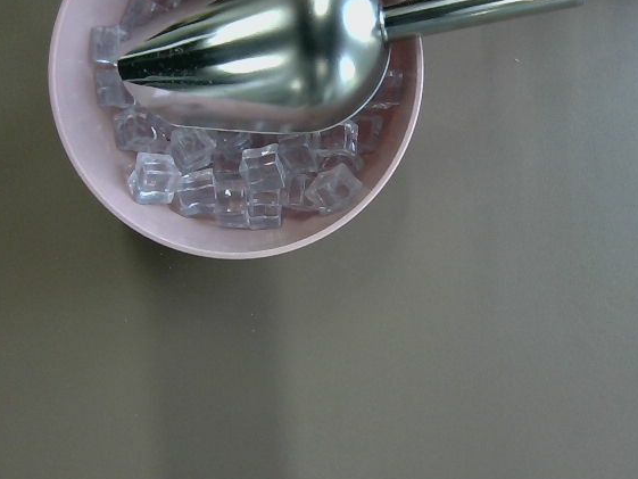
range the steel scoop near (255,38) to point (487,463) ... 32.6 cm
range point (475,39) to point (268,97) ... 17.7 cm
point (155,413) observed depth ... 38.6 cm
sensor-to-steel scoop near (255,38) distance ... 27.6 cm
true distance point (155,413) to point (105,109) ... 21.5 cm
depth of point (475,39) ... 37.5 cm
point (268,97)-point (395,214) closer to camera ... point (268,97)
